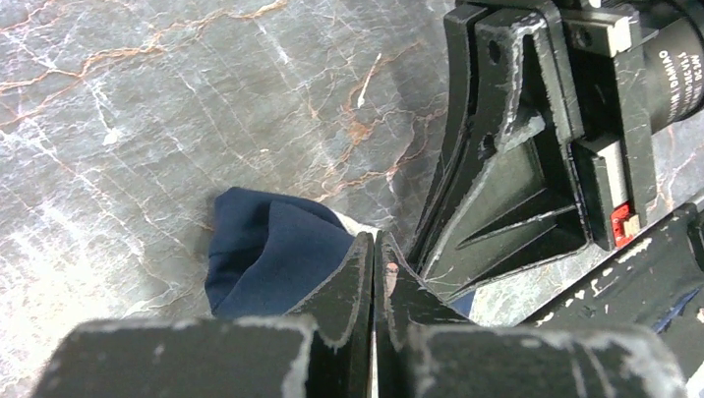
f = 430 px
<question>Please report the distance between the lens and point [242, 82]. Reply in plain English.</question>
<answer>Somewhere near 19.0 cm.</answer>
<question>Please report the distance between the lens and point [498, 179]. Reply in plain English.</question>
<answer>Somewhere near 15.8 cm.</answer>
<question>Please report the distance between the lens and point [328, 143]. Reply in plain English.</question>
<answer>Somewhere near 20.5 cm.</answer>
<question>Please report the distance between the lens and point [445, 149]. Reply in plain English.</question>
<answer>Somewhere near 17.9 cm.</answer>
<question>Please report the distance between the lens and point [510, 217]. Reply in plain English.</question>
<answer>Somewhere near 16.7 cm.</answer>
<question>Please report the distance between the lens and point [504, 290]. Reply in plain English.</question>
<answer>Somewhere near 24.3 cm.</answer>
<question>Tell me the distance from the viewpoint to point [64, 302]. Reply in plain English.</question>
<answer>Its depth is about 15.7 cm.</answer>
